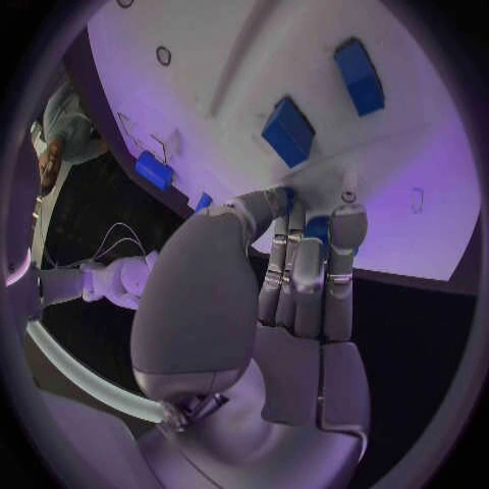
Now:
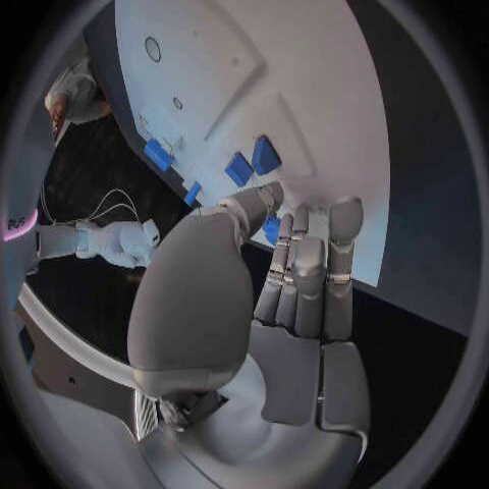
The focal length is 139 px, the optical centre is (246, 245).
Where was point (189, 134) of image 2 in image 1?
[188, 117]
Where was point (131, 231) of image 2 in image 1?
[135, 268]
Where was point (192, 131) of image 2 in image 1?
[190, 108]
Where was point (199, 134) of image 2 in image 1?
[202, 107]
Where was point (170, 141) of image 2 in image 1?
[161, 137]
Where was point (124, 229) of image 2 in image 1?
[128, 266]
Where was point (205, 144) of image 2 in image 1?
[213, 123]
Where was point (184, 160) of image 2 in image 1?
[186, 169]
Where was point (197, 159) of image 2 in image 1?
[202, 159]
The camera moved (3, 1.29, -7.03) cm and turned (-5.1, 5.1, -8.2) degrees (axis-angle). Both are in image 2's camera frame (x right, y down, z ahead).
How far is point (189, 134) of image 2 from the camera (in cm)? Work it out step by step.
Match in image 1: (188, 117)
Lens distortion: too large to triangulate
Depth by eye ≈ 15.3 cm
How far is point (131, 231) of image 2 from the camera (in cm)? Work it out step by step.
Match in image 1: (135, 268)
Lens distortion: too large to triangulate
Depth by eye ≈ 33.3 cm
